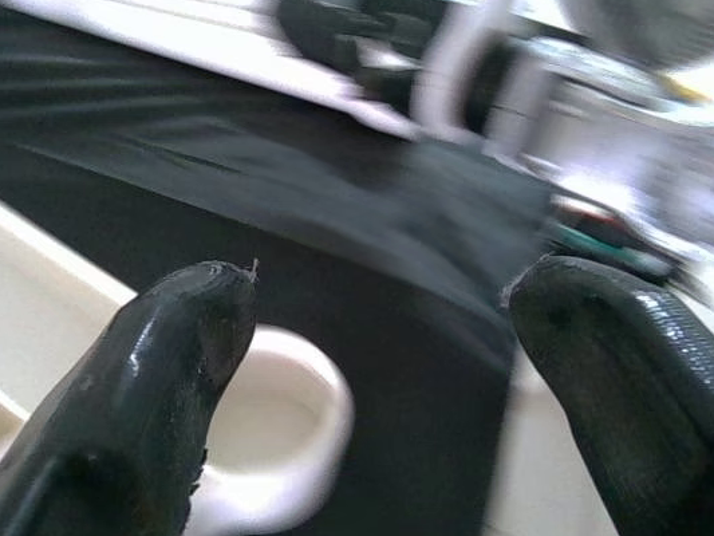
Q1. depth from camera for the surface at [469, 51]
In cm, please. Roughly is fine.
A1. Close to 22 cm.

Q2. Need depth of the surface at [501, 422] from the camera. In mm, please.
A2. Roughly 233 mm.

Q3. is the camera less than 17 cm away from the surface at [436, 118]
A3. no

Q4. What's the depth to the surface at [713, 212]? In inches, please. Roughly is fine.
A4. Around 8 in.

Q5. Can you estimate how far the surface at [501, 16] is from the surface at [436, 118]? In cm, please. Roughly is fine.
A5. Roughly 5 cm.

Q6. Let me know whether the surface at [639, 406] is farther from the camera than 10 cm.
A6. no

